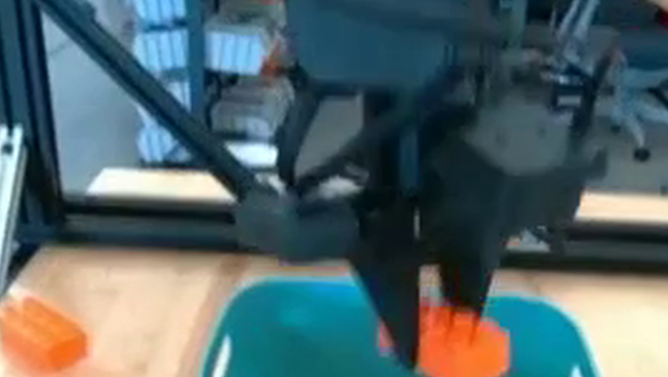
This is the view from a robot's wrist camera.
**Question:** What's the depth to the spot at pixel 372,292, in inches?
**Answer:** I'd estimate 14.6 inches.

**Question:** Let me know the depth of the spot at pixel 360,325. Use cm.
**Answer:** The depth is 49.1 centimeters.

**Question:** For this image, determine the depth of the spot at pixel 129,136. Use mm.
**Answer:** Roughly 3197 millimeters from the viewpoint.

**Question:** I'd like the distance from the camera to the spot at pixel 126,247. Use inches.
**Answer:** Close to 27.3 inches.

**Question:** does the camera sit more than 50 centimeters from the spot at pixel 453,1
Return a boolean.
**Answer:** False

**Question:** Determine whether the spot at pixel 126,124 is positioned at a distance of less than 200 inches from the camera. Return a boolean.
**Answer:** True

